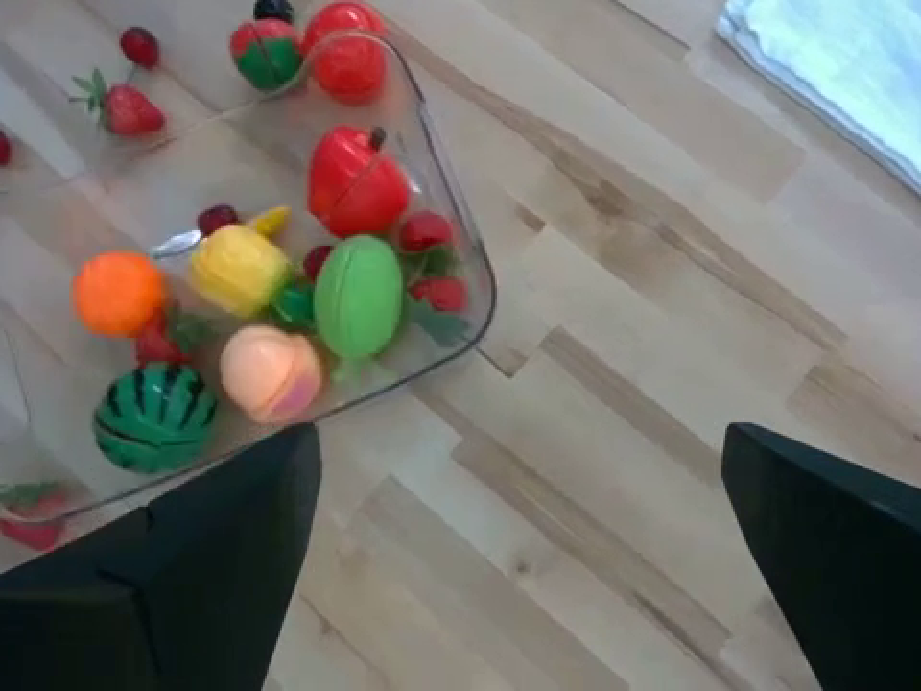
In the camera's view, would moving the gripper a little to the left bring it sideways nearer to the strawberry at (131, 118)? Answer: yes
Treated as a south-up map, would the striped green watermelon at (158, 409) lie to the north of the strawberry at (131, 118)? Answer: yes
If I draw an arrow from the striped green watermelon at (158, 409) to the gripper, does it point left or right? Answer: right
